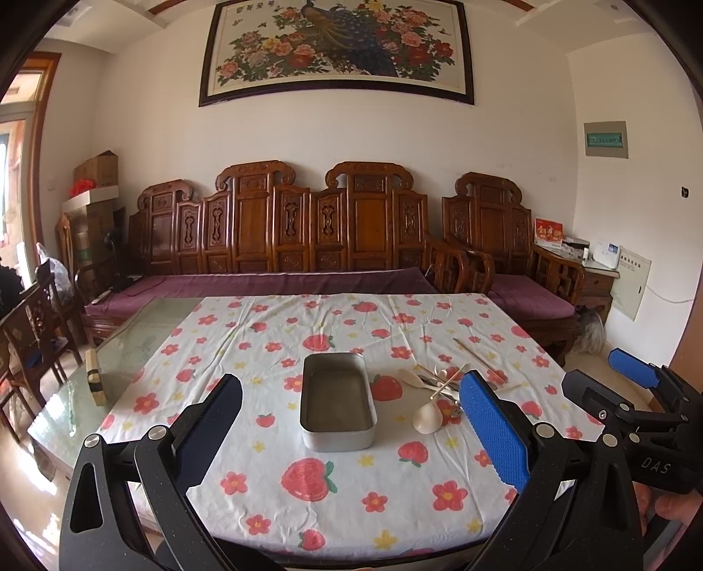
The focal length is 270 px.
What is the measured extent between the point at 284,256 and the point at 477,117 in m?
1.569

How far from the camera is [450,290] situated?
1.179 meters

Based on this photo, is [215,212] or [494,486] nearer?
[494,486]

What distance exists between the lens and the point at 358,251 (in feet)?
5.133

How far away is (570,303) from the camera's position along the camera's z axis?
3.829 feet

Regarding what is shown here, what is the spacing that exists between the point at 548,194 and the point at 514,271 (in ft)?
2.330

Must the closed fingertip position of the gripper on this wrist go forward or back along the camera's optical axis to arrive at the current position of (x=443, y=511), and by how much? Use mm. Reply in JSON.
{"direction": "forward", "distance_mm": 147}

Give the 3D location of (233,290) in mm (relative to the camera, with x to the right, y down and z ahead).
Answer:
(-603, -45, 1295)

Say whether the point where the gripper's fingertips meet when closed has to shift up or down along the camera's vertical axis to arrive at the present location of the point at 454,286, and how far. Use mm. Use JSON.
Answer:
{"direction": "up", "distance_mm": 92}

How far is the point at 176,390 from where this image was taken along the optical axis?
1.578ft

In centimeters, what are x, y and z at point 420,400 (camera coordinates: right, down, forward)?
(13.7, 20.1, 49.9)

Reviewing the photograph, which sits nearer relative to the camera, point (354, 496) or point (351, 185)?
point (354, 496)

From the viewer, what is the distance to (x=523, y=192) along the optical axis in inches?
60.05

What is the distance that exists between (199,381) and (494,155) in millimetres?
1971

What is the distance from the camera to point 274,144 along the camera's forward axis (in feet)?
4.645

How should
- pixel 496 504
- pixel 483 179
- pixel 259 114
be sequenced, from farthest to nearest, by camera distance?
pixel 483 179
pixel 259 114
pixel 496 504

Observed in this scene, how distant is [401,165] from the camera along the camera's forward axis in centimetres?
149.1

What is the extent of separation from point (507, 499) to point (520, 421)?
0.374 m

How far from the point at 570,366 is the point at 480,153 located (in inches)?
58.21

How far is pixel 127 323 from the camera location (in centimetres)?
72.3

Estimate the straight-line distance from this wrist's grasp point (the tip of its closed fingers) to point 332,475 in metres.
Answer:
0.319

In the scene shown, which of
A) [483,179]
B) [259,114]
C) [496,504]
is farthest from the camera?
[483,179]

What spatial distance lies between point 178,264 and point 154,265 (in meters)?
0.231

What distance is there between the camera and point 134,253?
1.498 metres

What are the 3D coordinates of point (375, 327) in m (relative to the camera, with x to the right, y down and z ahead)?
(0.070, 0.082, 0.759)

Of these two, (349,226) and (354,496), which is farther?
(349,226)

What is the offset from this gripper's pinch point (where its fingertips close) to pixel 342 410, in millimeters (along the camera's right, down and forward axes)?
(-16, 174, 346)
